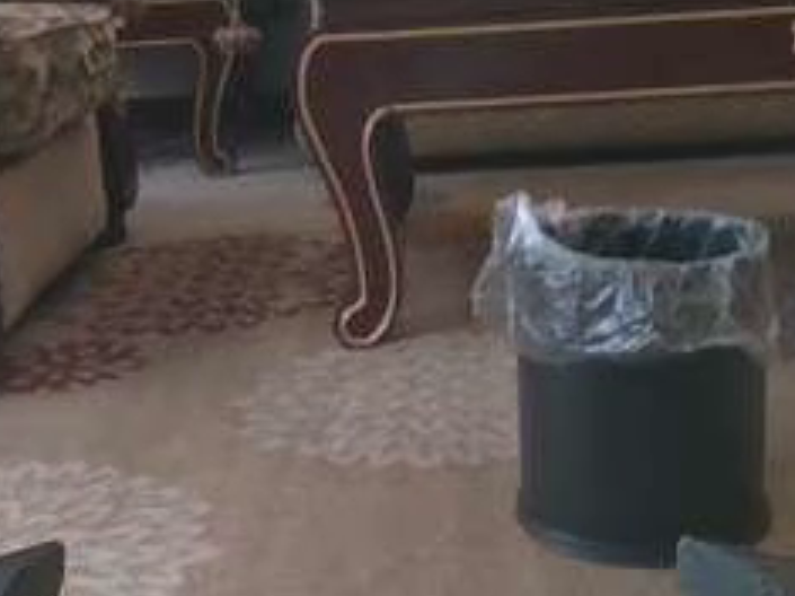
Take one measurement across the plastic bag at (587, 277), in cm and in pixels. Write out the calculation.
Real size ≈ 25.5 cm
Endpoints: (478, 277), (769, 277)
Size in pixels = 769 - 478 = 291 px
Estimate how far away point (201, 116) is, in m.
2.993
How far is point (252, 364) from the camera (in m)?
1.732
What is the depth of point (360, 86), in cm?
168.1
